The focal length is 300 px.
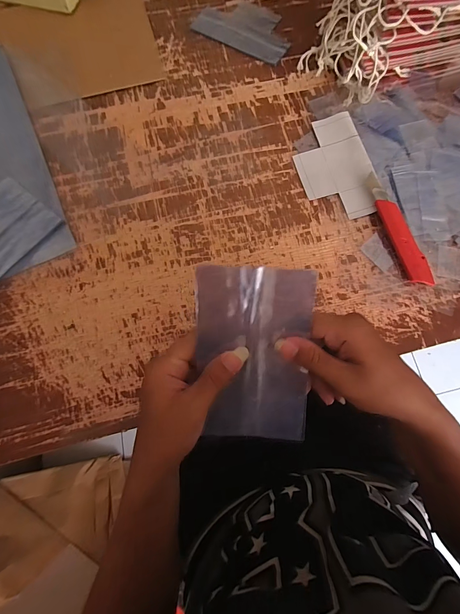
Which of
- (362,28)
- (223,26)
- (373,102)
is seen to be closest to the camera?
(362,28)

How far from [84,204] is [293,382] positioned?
1.248ft

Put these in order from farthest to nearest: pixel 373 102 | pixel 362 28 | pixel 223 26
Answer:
pixel 223 26, pixel 373 102, pixel 362 28

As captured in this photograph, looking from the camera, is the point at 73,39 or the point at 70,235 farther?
the point at 73,39

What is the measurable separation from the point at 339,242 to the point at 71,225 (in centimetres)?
37.6

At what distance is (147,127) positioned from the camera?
472 millimetres

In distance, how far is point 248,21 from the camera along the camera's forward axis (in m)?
0.509

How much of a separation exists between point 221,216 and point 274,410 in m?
0.271

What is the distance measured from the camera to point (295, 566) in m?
0.321

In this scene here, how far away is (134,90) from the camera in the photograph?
488 millimetres

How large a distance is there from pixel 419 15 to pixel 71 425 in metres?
0.682

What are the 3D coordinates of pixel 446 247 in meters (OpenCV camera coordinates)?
(0.303, -0.084, 0.394)

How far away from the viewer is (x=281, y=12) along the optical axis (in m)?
0.516

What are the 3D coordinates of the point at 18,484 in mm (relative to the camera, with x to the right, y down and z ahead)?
(-648, 546, 1029)

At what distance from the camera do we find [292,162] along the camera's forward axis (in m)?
0.442

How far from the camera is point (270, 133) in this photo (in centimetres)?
45.7

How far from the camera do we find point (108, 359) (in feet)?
1.310

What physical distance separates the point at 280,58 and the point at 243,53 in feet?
0.209

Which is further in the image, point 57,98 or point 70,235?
point 57,98

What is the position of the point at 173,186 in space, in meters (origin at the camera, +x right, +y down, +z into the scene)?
(-0.081, -0.179, 0.446)

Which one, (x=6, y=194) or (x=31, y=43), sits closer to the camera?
(x=6, y=194)

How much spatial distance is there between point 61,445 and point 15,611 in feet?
2.347

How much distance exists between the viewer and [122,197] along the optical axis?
0.447 m
